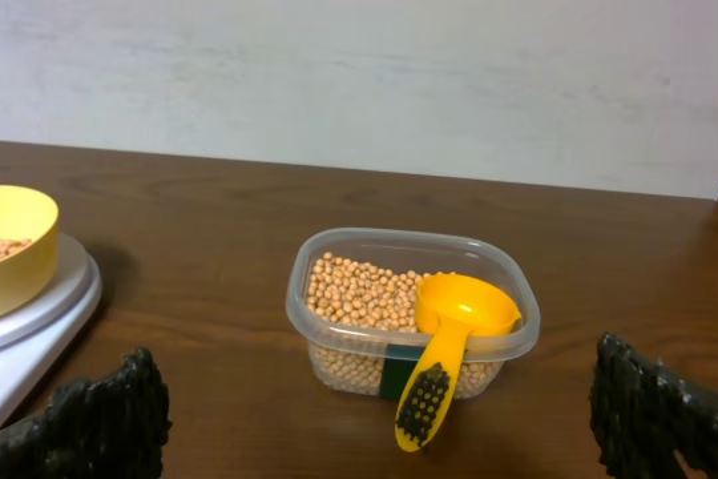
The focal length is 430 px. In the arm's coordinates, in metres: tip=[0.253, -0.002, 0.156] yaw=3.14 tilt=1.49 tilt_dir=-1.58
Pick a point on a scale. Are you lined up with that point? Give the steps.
Scale: pixel (4, 351)
Spot straight below the gripper: below the image
Offset right in the image: about -0.217 m
Offset up in the image: about 0.132 m
Image right, in the arm's axes = (cos(yaw), sin(yaw)) = (cos(3.14), sin(3.14)) = (-1.000, 0.002)
Image up, in the arm's axes = (-sin(yaw), cos(yaw)) = (-0.002, -1.000)
Move = offset right * image right + offset up * image up = -0.217 * (-1.000, 0.002) + 0.132 * (-0.002, -1.000) = (0.217, -0.132) m
New position = tip + move = (0.253, -0.002) + (0.217, -0.132) = (0.470, -0.134) m
Length of the move = sqrt(0.217^2 + (-0.132)^2) = 0.254 m
Lined up (within 0.02 m)? 0.254 >= 0.02, so no
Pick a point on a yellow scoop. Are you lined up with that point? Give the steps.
Yellow scoop: pixel (466, 308)
Spot straight below the gripper: below the image
Offset right in the image: about 0.077 m
Offset up in the image: about 0.171 m
Image right, in the arm's axes = (cos(yaw), sin(yaw)) = (cos(3.14), sin(3.14)) = (-1.000, 0.002)
Image up, in the arm's axes = (-sin(yaw), cos(yaw)) = (-0.002, -1.000)
Move = offset right * image right + offset up * image up = 0.077 * (-1.000, 0.002) + 0.171 * (-0.002, -1.000) = (-0.077, -0.171) m
New position = tip + move = (0.253, -0.002) + (-0.077, -0.171) = (0.176, -0.173) m
Length of the move = sqrt((-0.077)^2 + (-0.171)^2) = 0.188 m
Lined up (within 0.02 m)? 0.188 >= 0.02, so no
